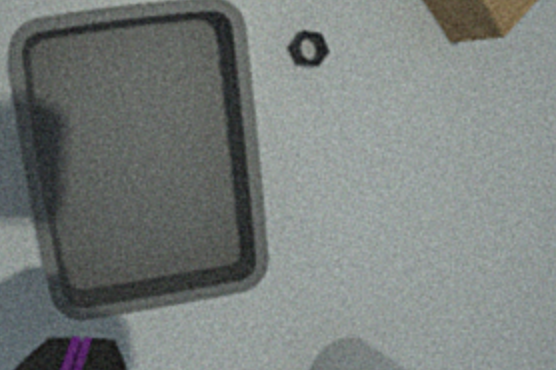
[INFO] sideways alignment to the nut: 9 centimeters to the right
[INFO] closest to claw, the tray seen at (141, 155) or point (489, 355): The tray
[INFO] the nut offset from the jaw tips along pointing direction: 18 centimeters
